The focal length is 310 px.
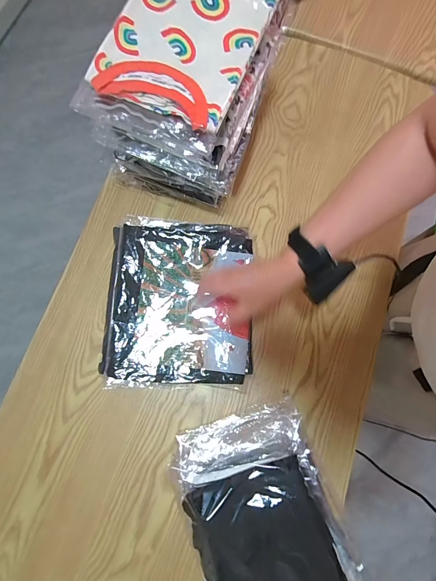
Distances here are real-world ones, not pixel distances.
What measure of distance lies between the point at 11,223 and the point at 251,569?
157.6 cm

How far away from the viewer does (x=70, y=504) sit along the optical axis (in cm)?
49.4

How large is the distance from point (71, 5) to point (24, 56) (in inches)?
16.37

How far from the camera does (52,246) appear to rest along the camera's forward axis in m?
1.40

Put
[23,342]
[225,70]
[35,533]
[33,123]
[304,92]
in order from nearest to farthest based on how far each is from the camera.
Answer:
[225,70]
[35,533]
[304,92]
[23,342]
[33,123]

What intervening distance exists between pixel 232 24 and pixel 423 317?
0.49 m

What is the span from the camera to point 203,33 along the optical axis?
428mm

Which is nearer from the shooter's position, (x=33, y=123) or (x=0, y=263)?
(x=0, y=263)

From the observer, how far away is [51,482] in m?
0.50

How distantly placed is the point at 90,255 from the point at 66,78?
1.52 m

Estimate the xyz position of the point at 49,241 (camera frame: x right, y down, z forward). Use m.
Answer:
(-0.766, -0.224, 1.399)

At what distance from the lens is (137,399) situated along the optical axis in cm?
53.6

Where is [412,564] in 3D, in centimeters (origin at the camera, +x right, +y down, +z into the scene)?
(65.3, 91.6, 102.9)

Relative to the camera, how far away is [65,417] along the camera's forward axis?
0.53 m

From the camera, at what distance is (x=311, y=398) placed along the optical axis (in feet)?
1.75

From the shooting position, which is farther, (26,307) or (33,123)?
(33,123)

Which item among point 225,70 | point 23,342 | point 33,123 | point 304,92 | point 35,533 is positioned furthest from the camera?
point 33,123

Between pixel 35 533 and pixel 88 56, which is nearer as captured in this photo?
pixel 35 533

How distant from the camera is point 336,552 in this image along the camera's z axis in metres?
0.40

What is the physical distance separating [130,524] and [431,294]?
57.3 cm

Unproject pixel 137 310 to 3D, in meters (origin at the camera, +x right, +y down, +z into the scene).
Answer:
(-0.136, 0.034, 0.522)

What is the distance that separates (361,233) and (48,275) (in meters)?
1.34

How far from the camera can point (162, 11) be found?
1.419 ft
